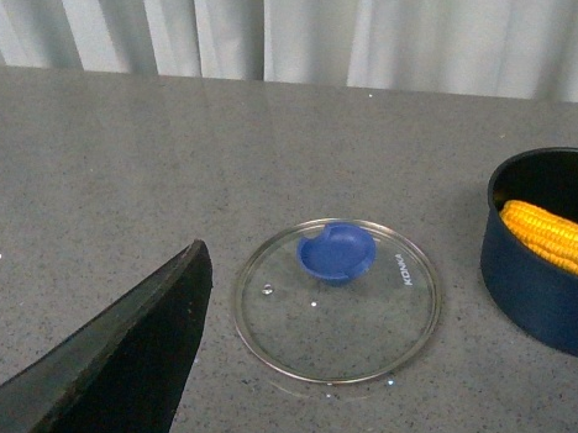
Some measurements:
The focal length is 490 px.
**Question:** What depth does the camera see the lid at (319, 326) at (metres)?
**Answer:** Estimated at 0.379 metres.

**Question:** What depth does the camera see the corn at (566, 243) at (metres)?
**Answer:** Estimated at 0.375 metres.

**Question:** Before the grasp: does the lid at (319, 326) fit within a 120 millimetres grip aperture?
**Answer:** No

